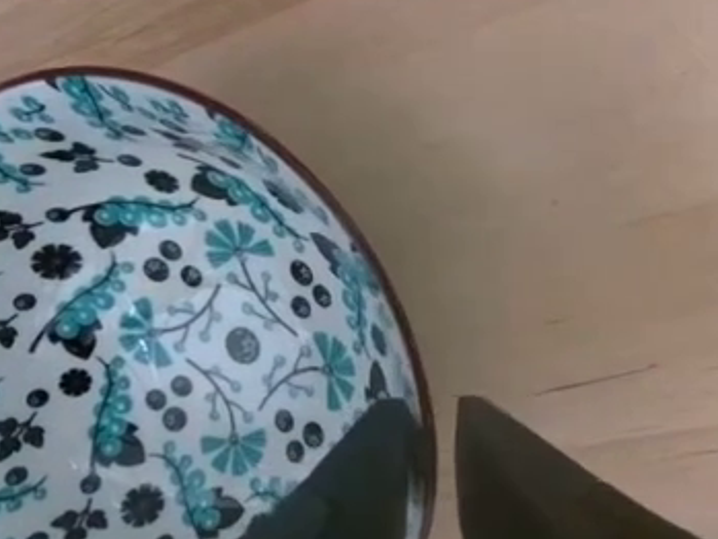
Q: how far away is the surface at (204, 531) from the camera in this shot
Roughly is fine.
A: roughly 6 inches
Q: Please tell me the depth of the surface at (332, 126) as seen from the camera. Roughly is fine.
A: roughly 6 inches
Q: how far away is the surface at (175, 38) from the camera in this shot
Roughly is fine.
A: roughly 6 inches
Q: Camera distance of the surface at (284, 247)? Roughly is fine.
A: roughly 6 inches
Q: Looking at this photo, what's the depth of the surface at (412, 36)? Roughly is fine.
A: roughly 6 inches
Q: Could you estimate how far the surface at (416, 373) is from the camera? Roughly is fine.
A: roughly 4 inches
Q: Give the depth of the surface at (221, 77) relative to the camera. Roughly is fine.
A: roughly 6 inches
